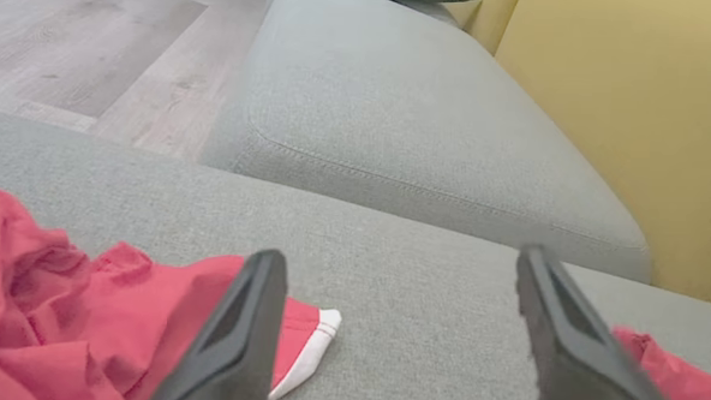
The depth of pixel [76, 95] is 51 inches.
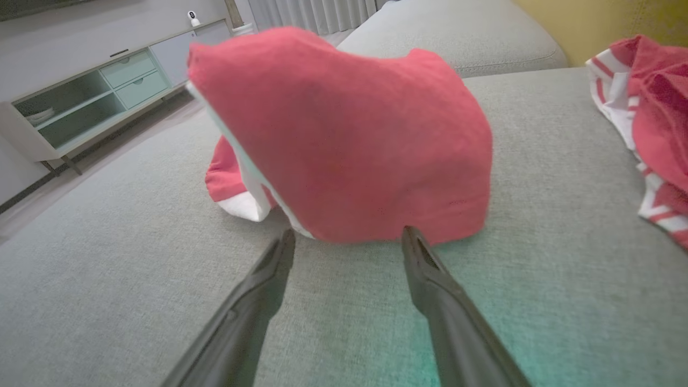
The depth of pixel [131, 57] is 73 inches.
